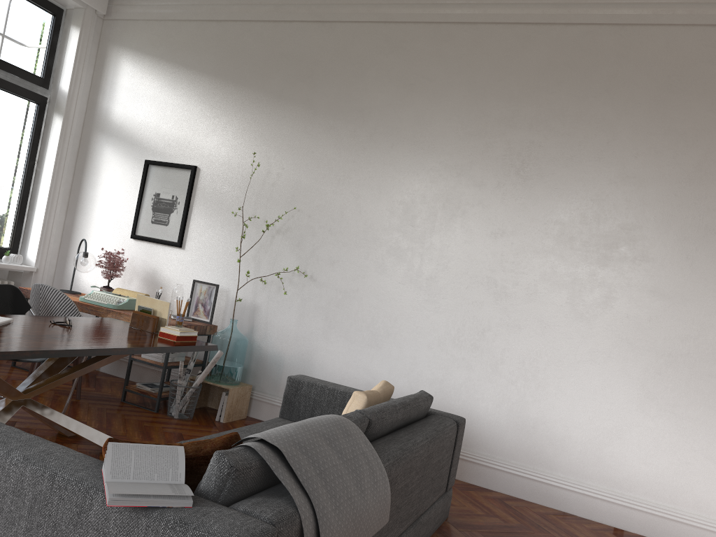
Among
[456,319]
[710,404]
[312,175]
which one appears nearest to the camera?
[710,404]

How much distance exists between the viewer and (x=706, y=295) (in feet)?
14.2

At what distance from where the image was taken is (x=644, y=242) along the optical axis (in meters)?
4.50

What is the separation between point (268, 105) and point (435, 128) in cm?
166

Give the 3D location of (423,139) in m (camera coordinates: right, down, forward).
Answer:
(0.55, -1.20, 5.21)

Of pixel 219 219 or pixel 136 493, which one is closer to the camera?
pixel 136 493

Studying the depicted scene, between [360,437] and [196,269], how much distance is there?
3.85 m

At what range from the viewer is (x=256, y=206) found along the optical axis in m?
5.78

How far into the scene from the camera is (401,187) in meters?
5.25

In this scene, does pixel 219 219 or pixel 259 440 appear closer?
pixel 259 440

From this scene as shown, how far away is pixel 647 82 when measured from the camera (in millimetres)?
4581

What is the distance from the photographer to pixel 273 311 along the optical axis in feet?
18.5

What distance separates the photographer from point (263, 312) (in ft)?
18.6

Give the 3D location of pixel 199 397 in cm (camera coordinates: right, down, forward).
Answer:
(-142, 103, 555)

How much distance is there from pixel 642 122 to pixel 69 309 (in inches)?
182

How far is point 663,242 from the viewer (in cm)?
446

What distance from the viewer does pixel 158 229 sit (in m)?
6.17

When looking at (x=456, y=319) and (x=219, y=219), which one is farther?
(x=219, y=219)

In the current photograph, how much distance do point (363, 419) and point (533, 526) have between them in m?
1.99

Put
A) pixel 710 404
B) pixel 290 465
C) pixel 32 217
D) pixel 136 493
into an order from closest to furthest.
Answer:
pixel 136 493
pixel 290 465
pixel 710 404
pixel 32 217

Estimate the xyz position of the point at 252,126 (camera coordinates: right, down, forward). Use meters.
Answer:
(-1.00, -1.47, 5.87)

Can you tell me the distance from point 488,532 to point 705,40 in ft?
12.3

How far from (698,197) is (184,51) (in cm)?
487
